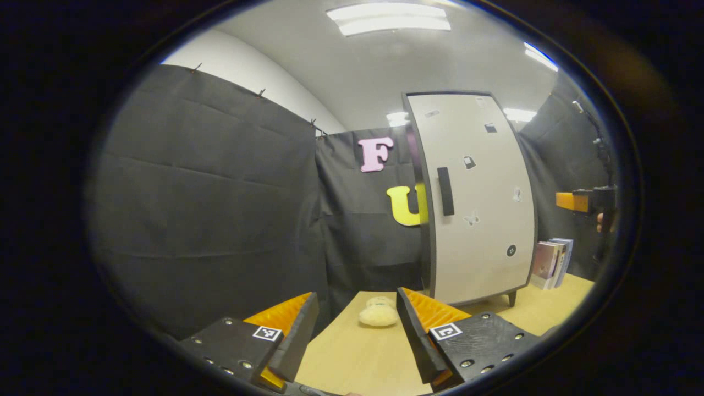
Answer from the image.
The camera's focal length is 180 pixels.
**Estimate how far from the lens pixel <331, 139> is. (in millimetres)**
1651mm

**How far away does pixel <239, 172> sit from the point where this was shot in millimetres?**
850mm

**Depth comparison between pixel <474, 115> and pixel <249, 296>: which is farther?**
pixel <249, 296>

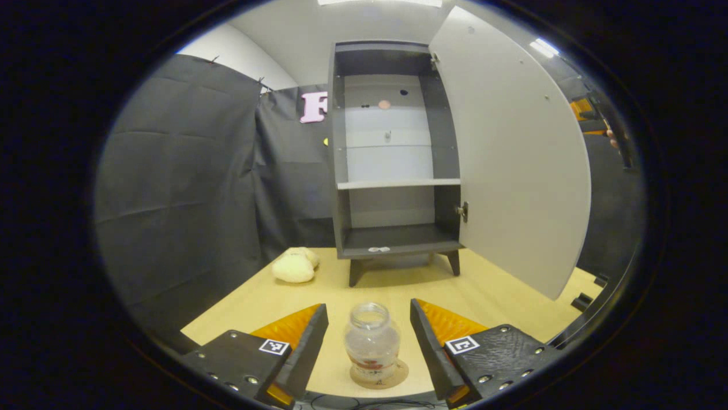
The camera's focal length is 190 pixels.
**Estimate how far from the lens pixel <281, 127> is. (in millimetres)**
1090mm

**How far away does pixel <381, 94> sit from the point where this was shot in millimetres?**
722mm

**Depth comparison between pixel <442, 211> and pixel <488, 198>: which is farther?**
pixel <442, 211>

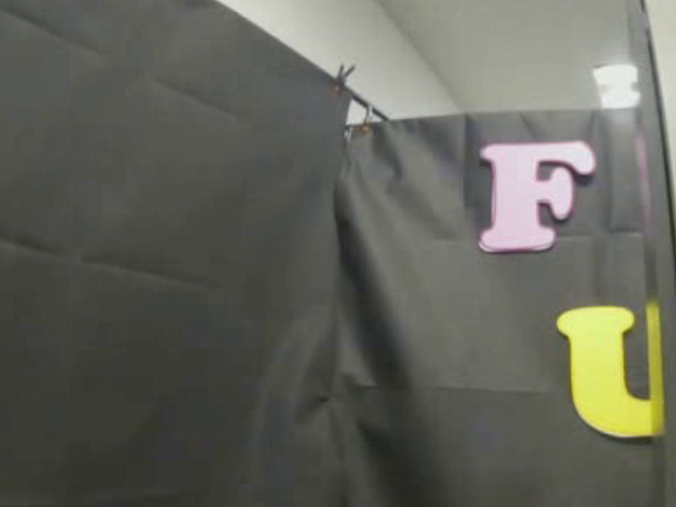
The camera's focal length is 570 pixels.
**Estimate how far from the lens pixel <612, 467> is. (in millimetres)**
899mm

**How far away does pixel <338, 462> sit from the point where this was shot in millimetres?**
1136mm

**Depth comparison between pixel <449, 53> and pixel <484, 354>: which is farther?**
pixel <449, 53>

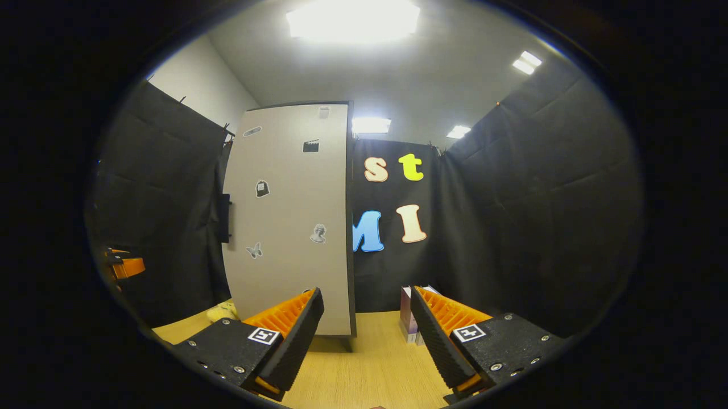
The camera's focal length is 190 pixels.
**Estimate how far from the lens pixel <451, 139> is. (in millimetres)**
3150mm

**How far away does pixel <394, 164> sit from the point where this was shot in millimetres?**
1373mm

**Depth comparison between pixel <244, 226> and pixel <405, 84>: which is farther?**
pixel <405, 84>

